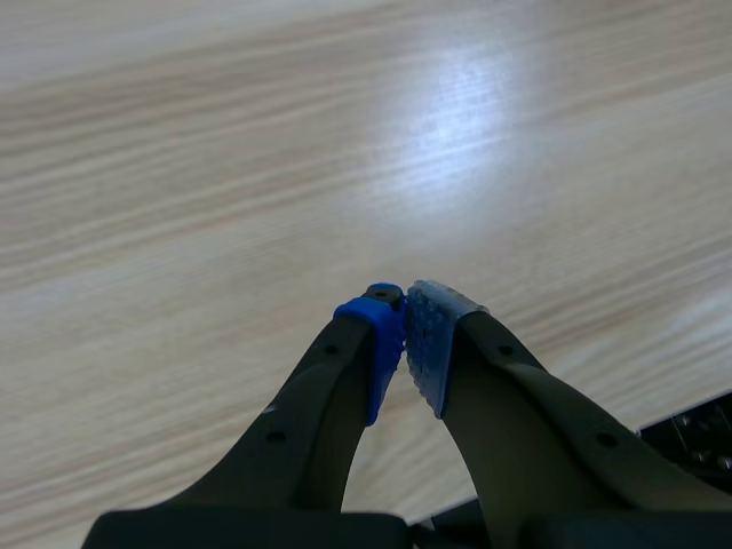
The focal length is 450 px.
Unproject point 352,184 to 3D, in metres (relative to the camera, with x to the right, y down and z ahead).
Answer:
(-0.007, -0.039, 0.177)

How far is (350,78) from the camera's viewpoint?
0.187 meters

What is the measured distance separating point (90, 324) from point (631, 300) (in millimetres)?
202

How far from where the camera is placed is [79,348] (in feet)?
0.515

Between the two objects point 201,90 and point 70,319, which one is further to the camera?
point 201,90

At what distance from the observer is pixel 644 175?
18.5cm

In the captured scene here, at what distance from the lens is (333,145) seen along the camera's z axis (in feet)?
0.590

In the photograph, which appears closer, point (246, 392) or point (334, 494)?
point (334, 494)

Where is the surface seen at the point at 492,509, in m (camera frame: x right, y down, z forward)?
(0.029, 0.053, 0.105)

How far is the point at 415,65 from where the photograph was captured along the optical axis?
190 millimetres

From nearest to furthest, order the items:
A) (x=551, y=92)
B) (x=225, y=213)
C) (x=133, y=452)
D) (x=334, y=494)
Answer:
(x=334, y=494) < (x=133, y=452) < (x=225, y=213) < (x=551, y=92)

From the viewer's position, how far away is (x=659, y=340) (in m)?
0.171

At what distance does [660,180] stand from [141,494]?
0.231 metres

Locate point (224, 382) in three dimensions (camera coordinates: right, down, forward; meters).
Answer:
(-0.051, 0.035, 0.158)

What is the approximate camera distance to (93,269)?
0.535 ft

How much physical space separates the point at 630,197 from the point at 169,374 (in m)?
0.191

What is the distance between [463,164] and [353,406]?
11.4 centimetres

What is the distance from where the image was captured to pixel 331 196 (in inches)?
6.89

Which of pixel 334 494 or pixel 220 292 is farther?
pixel 220 292

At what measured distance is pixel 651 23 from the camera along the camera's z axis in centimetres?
20.2

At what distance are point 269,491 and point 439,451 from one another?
10.2 cm

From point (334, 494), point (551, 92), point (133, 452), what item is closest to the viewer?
point (334, 494)

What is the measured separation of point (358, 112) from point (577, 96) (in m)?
0.095
